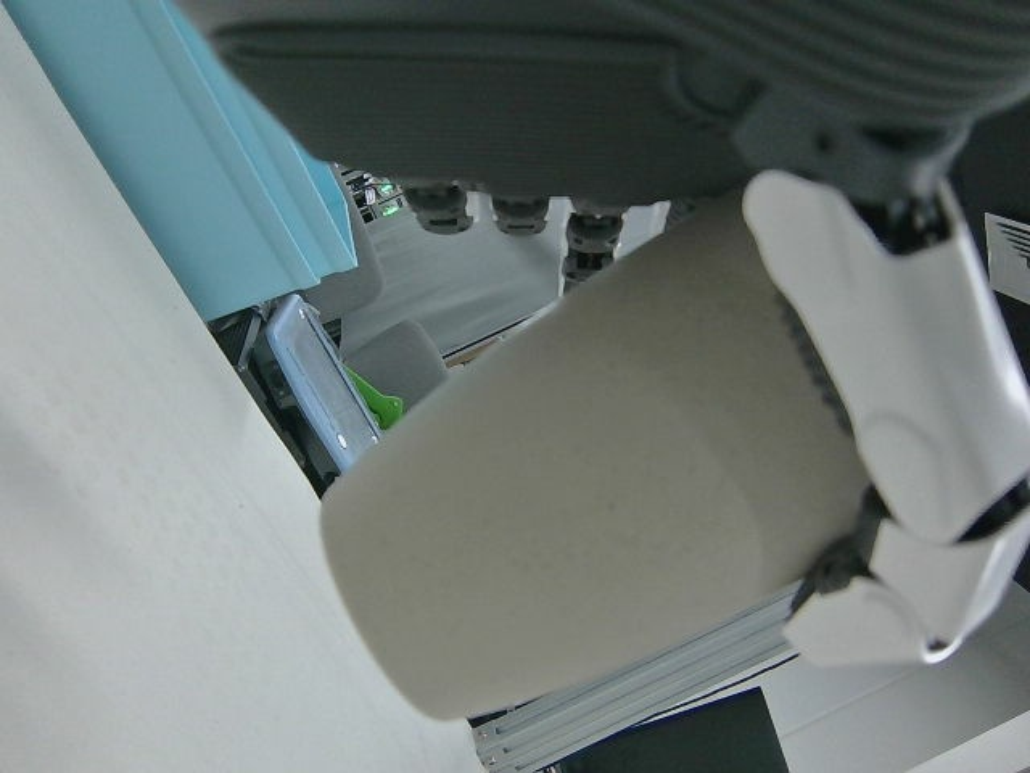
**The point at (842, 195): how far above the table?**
around 22.6 centimetres

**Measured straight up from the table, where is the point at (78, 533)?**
around 0.0 centimetres

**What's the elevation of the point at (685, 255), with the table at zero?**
around 22.2 centimetres

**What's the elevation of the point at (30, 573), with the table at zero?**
around 0.0 centimetres

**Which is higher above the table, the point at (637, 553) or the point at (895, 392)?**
the point at (895, 392)

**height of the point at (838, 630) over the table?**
around 21.8 centimetres

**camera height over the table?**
around 18.9 centimetres

